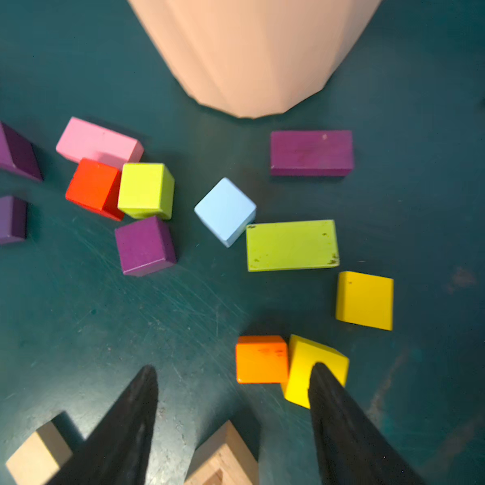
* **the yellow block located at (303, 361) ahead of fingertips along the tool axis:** 4.6 cm
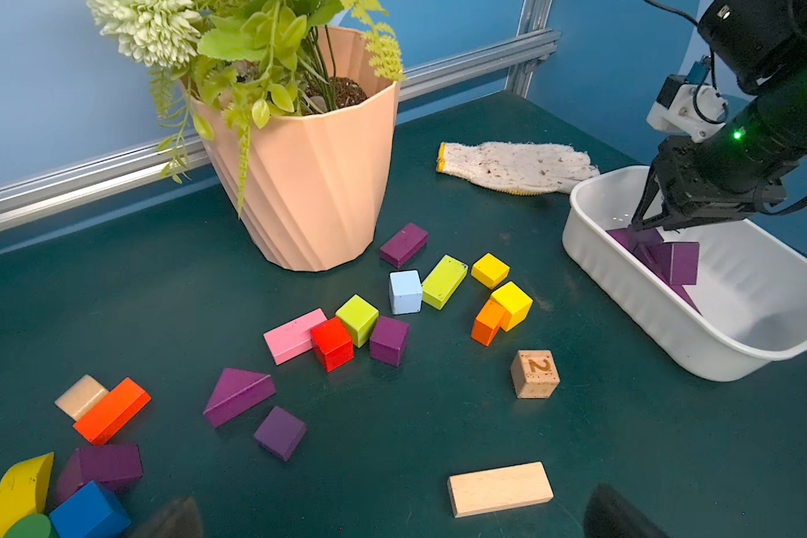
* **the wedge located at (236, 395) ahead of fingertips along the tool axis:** 17.9 cm
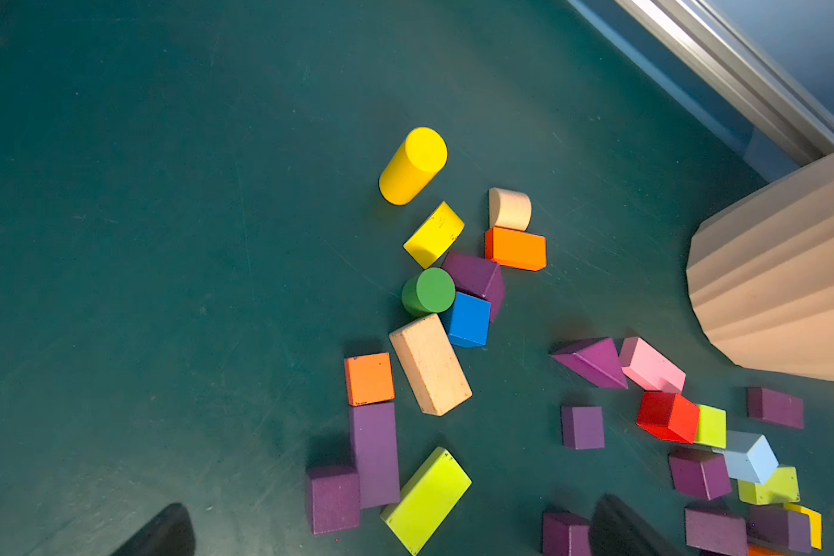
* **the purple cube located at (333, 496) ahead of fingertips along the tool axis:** 9.6 cm
